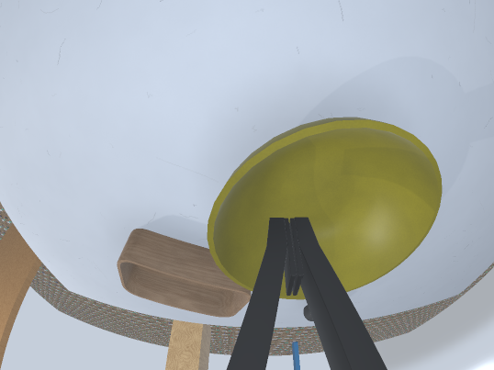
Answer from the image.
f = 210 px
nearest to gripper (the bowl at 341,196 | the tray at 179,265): bowl
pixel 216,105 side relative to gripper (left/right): left
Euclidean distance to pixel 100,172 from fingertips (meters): 0.140
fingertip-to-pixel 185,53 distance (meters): 0.106
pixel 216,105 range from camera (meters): 0.104
